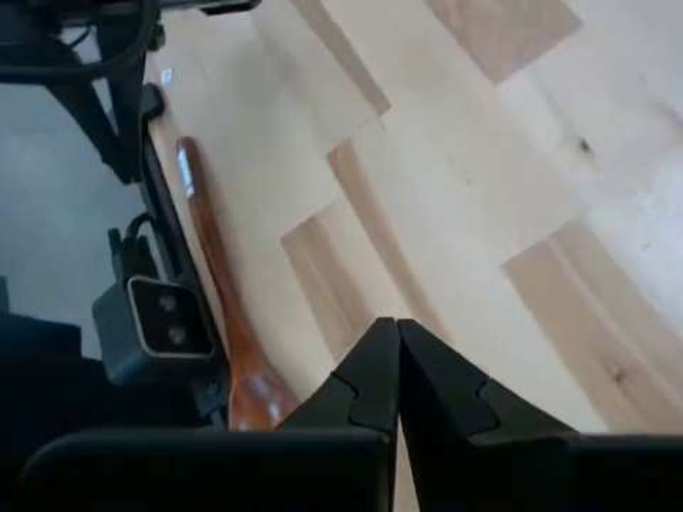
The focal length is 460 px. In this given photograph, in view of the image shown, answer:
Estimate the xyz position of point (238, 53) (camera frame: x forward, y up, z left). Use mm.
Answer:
(297, 129, 66)

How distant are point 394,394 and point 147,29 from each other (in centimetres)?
21.5

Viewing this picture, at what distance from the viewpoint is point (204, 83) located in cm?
30.4

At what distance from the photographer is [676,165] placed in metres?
0.175

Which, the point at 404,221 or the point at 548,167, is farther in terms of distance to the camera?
the point at 404,221

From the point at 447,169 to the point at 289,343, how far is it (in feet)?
0.374

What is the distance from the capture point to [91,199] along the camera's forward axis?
1.719m

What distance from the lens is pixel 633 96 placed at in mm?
188

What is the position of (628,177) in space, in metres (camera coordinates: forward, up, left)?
(0.182, 0.032, -0.115)

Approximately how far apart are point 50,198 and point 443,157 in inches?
79.63

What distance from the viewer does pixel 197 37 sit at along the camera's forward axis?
31.8 cm

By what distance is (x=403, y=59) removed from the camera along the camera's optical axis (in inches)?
9.49

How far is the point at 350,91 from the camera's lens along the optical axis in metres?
0.251

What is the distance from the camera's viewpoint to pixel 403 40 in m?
0.244

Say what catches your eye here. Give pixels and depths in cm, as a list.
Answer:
- wooden spoon [239, 337]: 24.5 cm

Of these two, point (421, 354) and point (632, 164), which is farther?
point (632, 164)

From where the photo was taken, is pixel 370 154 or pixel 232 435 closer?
pixel 232 435

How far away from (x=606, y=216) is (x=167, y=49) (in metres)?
0.302
